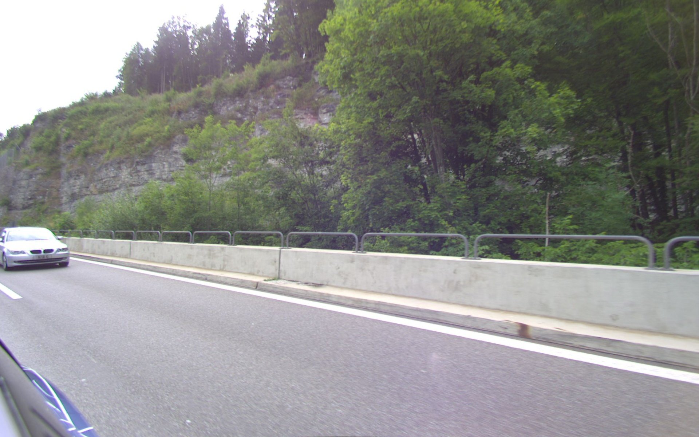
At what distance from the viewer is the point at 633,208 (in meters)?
12.4

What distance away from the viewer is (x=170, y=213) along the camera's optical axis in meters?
31.1

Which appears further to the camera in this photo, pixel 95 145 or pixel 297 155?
pixel 95 145

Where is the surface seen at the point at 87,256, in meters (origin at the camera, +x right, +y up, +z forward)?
(-12.11, -1.78, 17.17)

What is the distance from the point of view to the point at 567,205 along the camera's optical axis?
1563 cm

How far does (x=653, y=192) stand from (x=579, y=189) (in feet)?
34.6

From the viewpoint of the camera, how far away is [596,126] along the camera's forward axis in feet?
57.0

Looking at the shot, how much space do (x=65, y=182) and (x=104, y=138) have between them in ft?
30.2

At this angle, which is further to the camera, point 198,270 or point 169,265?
point 169,265

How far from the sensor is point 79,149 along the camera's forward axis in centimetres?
5971

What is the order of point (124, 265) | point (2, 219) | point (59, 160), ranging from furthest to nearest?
point (59, 160), point (2, 219), point (124, 265)

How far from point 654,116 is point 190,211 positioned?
26583 millimetres

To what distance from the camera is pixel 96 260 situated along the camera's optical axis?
15427 millimetres

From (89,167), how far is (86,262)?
51.6 meters

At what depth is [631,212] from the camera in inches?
456

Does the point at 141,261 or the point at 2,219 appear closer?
the point at 141,261

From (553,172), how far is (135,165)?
53023 mm

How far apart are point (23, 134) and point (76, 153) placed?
25418 mm

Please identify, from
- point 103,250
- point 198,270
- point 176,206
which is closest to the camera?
point 198,270

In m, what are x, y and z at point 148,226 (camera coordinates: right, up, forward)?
(-15.02, -0.68, 27.88)

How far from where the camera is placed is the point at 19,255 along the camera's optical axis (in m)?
13.6

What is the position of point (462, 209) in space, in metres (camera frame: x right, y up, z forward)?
(4.65, 0.31, 14.26)

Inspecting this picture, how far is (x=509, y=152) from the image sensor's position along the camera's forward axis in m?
17.0
